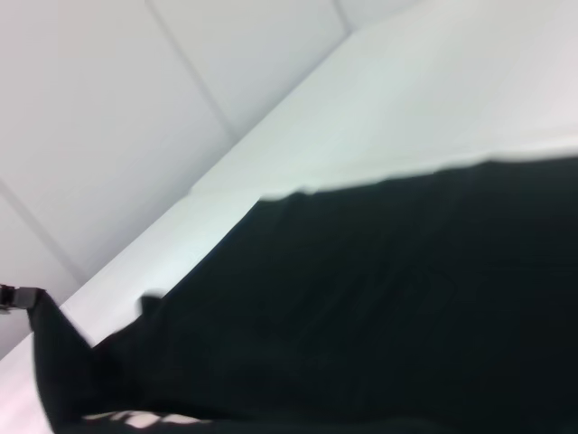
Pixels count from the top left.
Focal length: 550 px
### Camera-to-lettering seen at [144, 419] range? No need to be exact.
44cm

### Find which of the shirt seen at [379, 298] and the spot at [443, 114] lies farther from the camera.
the spot at [443, 114]

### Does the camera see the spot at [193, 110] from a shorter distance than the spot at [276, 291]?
no

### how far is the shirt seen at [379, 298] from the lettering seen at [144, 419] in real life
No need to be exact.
21cm

